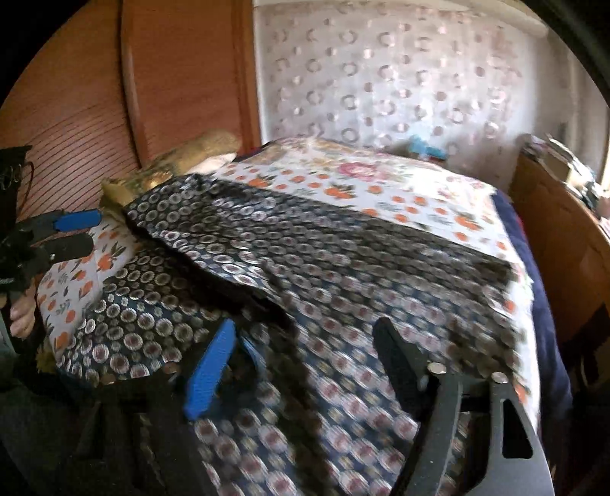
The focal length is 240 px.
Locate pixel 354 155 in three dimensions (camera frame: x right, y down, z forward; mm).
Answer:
(294, -640, 1347)

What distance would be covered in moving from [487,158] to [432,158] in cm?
53.1

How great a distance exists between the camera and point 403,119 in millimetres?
1570

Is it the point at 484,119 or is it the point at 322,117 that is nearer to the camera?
the point at 484,119

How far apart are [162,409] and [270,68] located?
2387 millimetres

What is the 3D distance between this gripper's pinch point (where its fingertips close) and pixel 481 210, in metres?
1.228

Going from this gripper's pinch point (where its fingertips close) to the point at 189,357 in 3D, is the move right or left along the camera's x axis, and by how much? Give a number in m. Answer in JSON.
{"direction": "left", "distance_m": 0.044}

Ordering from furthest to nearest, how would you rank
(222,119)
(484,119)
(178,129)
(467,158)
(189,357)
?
(467,158) > (484,119) > (222,119) > (178,129) > (189,357)

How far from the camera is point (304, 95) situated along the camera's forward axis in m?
1.732

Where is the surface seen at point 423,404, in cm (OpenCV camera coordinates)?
(3.8, 4.6, 6.0)

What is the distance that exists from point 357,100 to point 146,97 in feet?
5.260

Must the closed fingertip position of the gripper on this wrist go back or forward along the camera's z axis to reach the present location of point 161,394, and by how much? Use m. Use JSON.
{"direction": "back", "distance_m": 0.073}

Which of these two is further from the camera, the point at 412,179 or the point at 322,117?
the point at 322,117

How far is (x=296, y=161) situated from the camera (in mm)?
1258

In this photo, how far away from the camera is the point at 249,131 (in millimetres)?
1239

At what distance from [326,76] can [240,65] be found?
3.058 feet

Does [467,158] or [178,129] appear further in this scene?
[467,158]

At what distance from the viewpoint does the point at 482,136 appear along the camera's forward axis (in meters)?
1.325

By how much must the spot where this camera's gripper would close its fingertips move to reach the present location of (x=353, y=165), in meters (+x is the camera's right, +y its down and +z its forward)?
(0.260, -0.567, 1.116)

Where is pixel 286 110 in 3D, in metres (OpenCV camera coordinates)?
(-0.178, -1.382, 1.891)

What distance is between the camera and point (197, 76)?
74.3 centimetres

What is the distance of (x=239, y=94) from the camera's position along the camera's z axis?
3.408ft

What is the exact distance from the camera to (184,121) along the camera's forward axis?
0.808 meters

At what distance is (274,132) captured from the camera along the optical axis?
6.876 feet

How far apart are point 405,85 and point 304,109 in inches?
35.77

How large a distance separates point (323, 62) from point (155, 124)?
151.9cm

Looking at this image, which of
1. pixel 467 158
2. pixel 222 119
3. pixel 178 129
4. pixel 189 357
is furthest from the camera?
pixel 467 158
